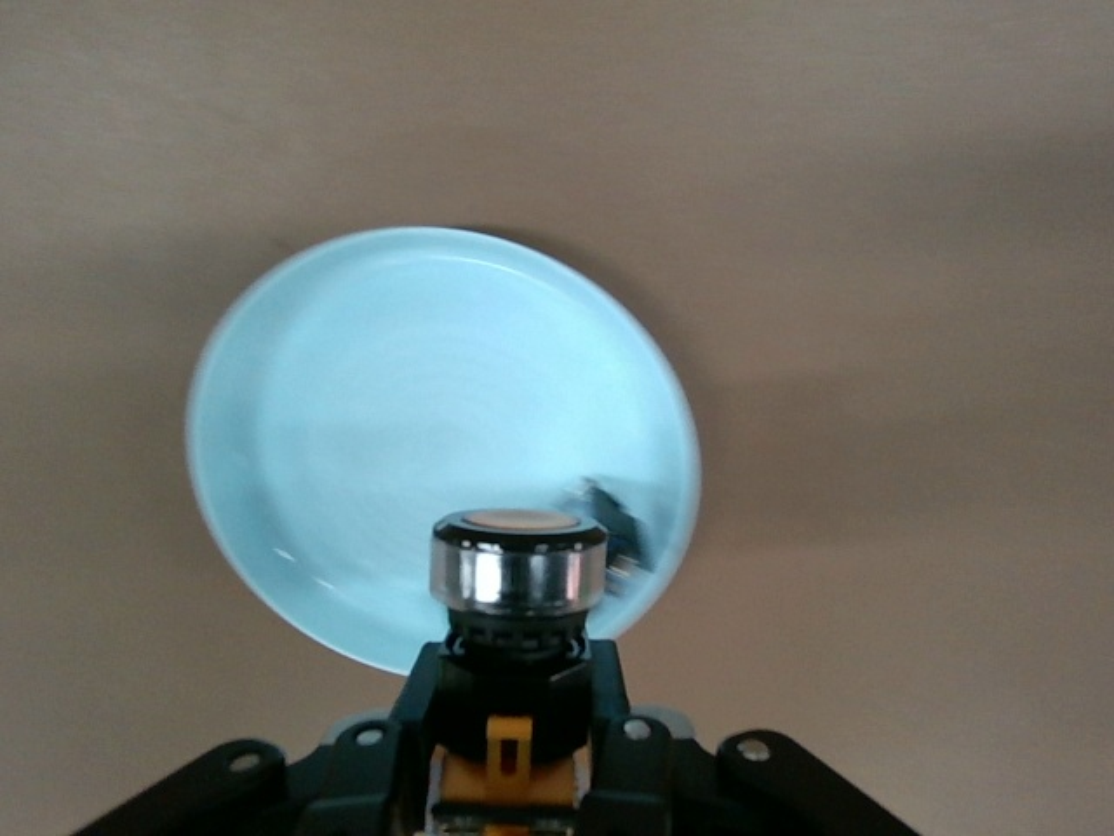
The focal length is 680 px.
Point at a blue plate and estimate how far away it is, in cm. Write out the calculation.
Position in the image: (404, 378)
Opposite edges: (193, 484), (685, 401)
Size in the image = √((685 - 193)² + (484 - 401)²) = 499 px
Actual size ≈ 18.9 cm
Distance from the camera = focal length × actual size / size in the image = 680 × 18.9 / 499 = 25.8 cm
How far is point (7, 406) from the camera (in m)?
0.268
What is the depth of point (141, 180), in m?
0.232
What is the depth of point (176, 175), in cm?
23.1
